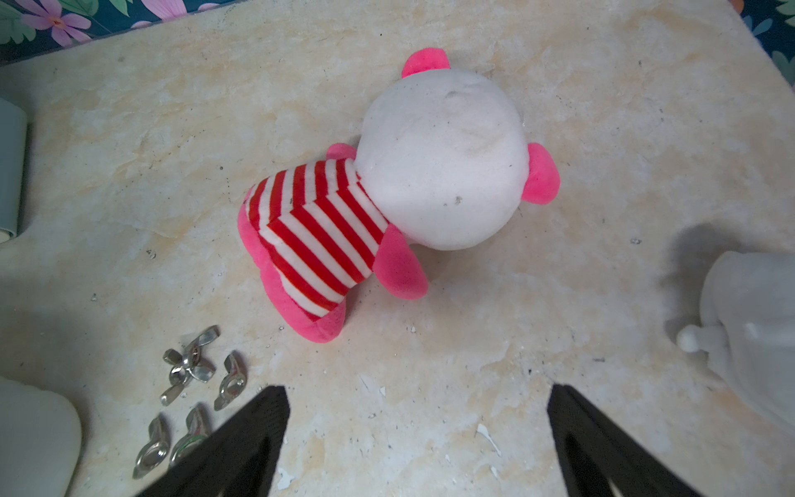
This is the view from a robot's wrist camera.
> Could you work out how far sideways the hand must move to line up with the striped plush toy at x=430, y=172, in centimetres? Roughly is fine.
Approximately 1 cm to the right.
> How much higher or lower than the tool line is the striped plush toy at x=430, y=172, as seen by the wrist camera, in centimetres? Roughly is fine.
5 cm up relative to the gripper axis.
> From this vantage point, how far off is the striped plush toy at x=430, y=172, in centimetres? Roughly is fine.
Depth: 15 cm.
